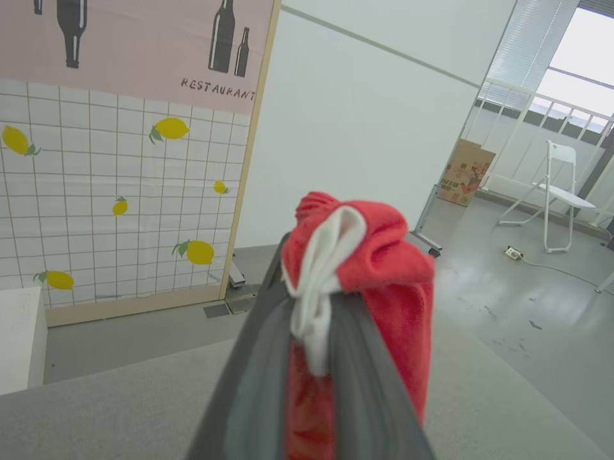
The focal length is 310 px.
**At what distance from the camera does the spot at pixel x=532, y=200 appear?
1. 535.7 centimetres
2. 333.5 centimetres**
2. 333.5 centimetres

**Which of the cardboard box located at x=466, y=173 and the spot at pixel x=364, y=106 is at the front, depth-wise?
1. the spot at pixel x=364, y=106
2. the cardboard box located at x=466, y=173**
1. the spot at pixel x=364, y=106

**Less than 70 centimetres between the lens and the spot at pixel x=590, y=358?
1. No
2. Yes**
1. No

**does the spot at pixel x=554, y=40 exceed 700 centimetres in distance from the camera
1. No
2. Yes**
1. No

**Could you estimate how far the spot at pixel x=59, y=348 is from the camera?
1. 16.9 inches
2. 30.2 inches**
2. 30.2 inches

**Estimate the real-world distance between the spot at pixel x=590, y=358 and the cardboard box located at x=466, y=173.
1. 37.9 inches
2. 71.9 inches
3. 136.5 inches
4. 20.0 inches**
2. 71.9 inches

